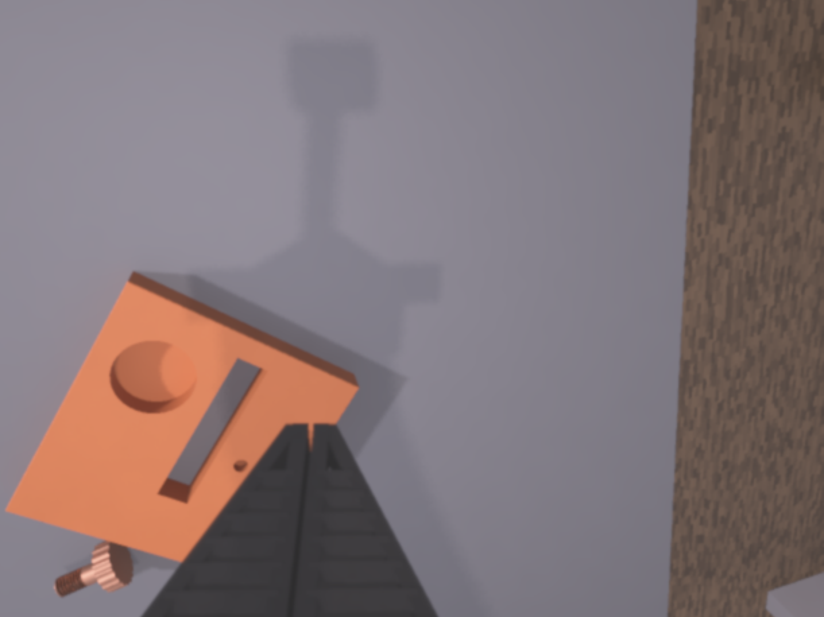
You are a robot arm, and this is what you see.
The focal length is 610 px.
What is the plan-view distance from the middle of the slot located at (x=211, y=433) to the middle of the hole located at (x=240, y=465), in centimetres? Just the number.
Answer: 2.8
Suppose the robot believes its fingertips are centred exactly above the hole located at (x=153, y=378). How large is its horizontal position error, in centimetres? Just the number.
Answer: 10.3
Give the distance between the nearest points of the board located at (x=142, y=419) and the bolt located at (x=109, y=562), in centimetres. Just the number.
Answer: 0.5
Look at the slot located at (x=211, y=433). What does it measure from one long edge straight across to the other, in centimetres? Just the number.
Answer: 1.8
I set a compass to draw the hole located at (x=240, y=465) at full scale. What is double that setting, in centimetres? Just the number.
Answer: 0.8
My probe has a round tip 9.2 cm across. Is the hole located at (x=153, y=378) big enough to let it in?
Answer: no
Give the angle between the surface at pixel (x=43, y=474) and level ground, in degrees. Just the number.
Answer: 0
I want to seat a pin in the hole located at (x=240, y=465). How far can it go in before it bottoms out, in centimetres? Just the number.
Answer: 0.7
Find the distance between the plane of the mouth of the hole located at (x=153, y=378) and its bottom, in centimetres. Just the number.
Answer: 1.3
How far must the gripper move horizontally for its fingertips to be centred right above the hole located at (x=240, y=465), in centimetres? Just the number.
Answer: 14.5
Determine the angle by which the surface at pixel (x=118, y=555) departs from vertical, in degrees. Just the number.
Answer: 0
